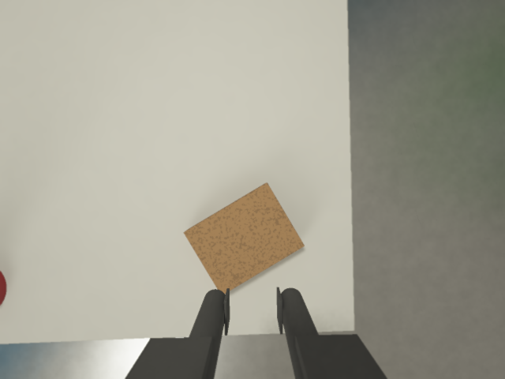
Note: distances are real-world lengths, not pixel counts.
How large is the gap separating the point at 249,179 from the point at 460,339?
1407 millimetres

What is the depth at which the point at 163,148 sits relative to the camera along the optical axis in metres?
0.492

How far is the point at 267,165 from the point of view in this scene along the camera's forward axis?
0.496 metres

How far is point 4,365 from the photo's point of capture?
127.6 centimetres

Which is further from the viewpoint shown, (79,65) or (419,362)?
(419,362)

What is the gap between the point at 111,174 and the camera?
1.609 ft

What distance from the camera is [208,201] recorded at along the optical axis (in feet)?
1.623

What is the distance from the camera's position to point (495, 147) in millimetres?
1317

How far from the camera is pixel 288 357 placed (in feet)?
4.282

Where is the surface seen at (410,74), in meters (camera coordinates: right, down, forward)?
(0.684, -0.496, 1.304)

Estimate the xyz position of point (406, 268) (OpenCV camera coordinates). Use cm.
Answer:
(66.8, 34.2, 131.3)

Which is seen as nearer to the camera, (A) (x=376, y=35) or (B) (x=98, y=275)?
(B) (x=98, y=275)

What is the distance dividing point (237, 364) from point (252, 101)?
120.8cm

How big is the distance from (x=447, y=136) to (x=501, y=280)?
67.7 centimetres

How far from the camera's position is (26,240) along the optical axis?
48.8 centimetres

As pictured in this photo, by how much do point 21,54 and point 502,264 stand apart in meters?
1.777
